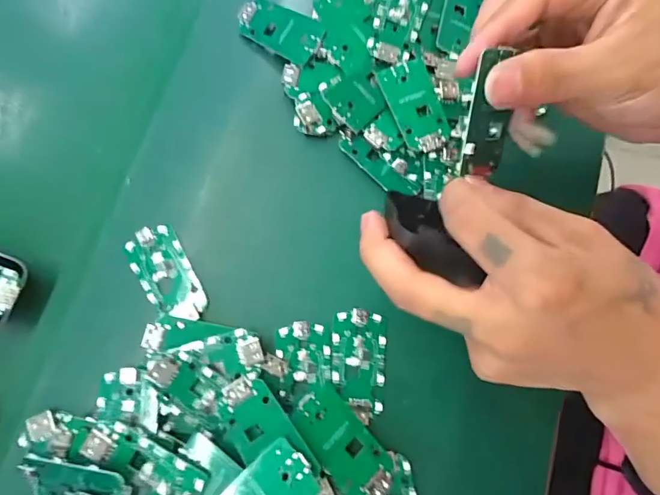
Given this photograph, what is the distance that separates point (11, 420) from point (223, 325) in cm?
14.2

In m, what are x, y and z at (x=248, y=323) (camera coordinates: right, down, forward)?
(-0.049, 0.046, 0.248)

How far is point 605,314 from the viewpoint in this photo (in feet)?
0.52

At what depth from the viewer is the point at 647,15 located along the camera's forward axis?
17.4cm

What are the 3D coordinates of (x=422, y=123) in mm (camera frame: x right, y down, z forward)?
(59, -79, 263)

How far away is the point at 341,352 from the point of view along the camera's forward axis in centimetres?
24.5

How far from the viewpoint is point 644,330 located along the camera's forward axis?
166 mm

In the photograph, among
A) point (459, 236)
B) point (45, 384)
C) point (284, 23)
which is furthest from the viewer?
point (284, 23)

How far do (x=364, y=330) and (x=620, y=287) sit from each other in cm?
13.1

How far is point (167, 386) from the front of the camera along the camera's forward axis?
221 mm

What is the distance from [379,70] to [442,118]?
52 millimetres

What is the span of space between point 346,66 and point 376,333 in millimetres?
176

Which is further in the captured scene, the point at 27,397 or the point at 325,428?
the point at 27,397

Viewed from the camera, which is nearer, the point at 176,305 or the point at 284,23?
the point at 176,305

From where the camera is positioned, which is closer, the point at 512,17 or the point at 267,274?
the point at 512,17

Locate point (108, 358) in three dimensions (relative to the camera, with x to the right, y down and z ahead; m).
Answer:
(-0.133, 0.066, 0.247)

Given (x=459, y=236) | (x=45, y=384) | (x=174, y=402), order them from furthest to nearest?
(x=45, y=384)
(x=174, y=402)
(x=459, y=236)

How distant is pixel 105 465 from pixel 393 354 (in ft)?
0.53

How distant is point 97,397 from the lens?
22.8cm

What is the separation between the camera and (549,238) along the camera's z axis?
0.18 meters

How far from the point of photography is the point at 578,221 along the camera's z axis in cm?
18.4

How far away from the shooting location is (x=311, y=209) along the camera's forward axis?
0.29 meters

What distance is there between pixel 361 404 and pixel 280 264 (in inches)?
3.93
